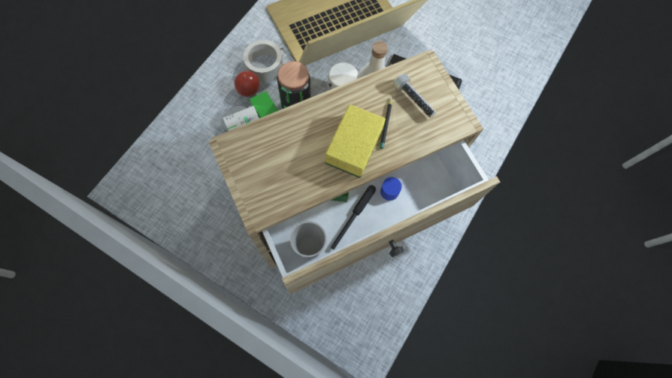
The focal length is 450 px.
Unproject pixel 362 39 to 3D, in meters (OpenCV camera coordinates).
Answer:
(0.072, -0.407, 1.214)

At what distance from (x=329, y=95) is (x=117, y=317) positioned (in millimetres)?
1527

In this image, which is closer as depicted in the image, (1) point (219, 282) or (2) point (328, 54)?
(1) point (219, 282)

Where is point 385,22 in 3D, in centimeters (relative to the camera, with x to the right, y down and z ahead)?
(12.6, -42.2, 112.9)

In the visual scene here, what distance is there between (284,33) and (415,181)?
0.601 m

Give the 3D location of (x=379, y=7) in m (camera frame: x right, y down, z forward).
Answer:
(0.123, -0.516, 1.272)

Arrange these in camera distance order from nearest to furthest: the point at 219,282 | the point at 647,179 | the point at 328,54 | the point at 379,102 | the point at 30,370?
the point at 379,102
the point at 219,282
the point at 328,54
the point at 30,370
the point at 647,179

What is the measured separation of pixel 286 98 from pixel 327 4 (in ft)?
1.216

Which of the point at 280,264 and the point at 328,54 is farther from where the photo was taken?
the point at 328,54

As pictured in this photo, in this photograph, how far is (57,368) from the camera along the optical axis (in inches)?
69.40

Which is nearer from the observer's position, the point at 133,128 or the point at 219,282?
the point at 219,282

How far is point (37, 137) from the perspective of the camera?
2079 millimetres

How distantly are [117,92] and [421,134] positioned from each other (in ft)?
6.159

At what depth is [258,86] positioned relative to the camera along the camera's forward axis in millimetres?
1151

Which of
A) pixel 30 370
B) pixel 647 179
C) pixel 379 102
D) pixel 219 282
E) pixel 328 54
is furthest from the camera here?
pixel 647 179

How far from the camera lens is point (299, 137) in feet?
2.530

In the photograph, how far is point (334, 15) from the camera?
1258 mm

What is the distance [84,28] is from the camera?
7.480 feet

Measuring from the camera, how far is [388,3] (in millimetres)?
1278

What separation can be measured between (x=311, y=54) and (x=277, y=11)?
0.235 meters

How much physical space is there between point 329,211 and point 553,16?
3.063 feet

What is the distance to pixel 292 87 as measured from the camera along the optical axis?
3.386ft

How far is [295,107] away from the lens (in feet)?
2.591
